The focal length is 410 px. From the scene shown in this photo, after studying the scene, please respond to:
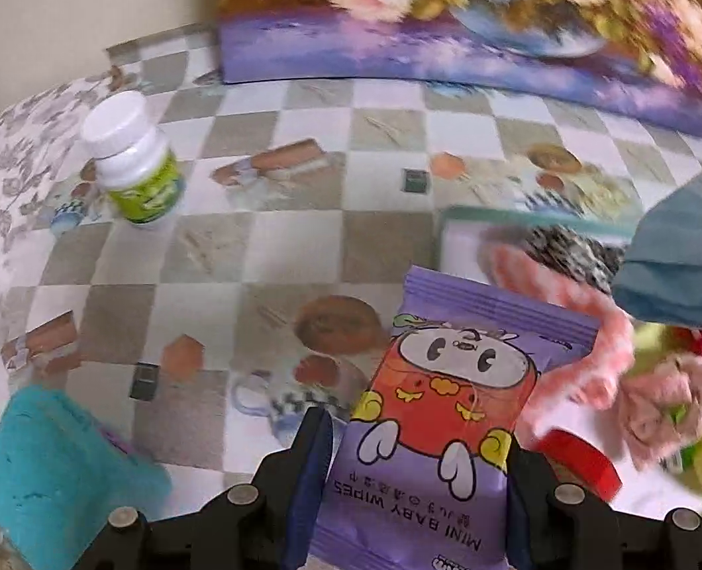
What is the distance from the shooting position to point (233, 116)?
357mm

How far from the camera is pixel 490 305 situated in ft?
0.36

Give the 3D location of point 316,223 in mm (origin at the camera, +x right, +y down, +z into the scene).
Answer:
(-25, -44, 290)

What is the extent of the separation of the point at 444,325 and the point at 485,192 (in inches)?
8.91

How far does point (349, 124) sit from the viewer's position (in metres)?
0.34

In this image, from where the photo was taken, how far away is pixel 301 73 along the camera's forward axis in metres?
0.38

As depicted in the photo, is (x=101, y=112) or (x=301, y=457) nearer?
(x=301, y=457)

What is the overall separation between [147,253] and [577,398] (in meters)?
0.32

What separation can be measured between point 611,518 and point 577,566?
0.051 feet

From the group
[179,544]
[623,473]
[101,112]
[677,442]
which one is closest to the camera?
[179,544]

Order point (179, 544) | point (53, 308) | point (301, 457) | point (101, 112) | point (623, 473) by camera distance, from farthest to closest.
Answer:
point (53, 308), point (101, 112), point (623, 473), point (301, 457), point (179, 544)

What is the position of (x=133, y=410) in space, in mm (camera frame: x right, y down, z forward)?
(-144, 77, 229)

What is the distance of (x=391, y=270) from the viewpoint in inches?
10.61

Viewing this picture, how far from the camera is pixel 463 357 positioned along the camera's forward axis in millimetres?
94

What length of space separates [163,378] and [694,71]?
608 mm

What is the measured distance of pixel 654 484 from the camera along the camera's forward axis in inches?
7.28

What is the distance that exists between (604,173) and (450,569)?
362 mm

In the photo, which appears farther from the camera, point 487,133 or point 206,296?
point 487,133

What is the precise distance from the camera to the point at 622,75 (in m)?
0.33

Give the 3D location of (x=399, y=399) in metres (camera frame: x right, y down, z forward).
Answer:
(0.011, 0.027, 0.094)

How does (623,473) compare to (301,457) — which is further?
(623,473)

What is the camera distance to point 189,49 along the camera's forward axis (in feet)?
1.29

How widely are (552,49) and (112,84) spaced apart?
0.52 m
